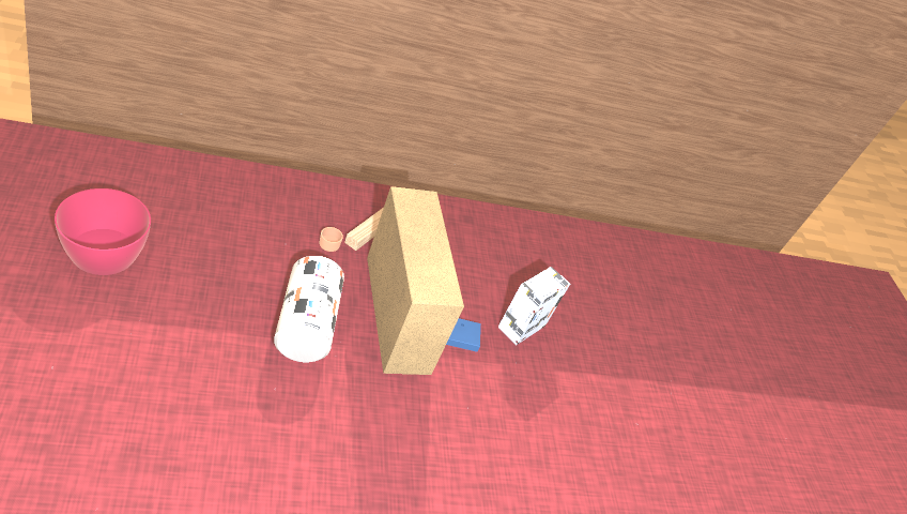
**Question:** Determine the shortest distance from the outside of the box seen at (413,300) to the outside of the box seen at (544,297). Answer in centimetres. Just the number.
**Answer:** 10.9

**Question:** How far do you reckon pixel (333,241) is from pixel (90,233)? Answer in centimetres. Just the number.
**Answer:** 30.5

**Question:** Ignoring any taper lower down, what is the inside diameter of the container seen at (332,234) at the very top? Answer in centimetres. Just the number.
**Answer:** 2.8

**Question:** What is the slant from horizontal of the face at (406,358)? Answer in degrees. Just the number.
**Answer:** 90

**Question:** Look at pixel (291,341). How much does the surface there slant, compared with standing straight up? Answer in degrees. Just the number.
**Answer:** 0

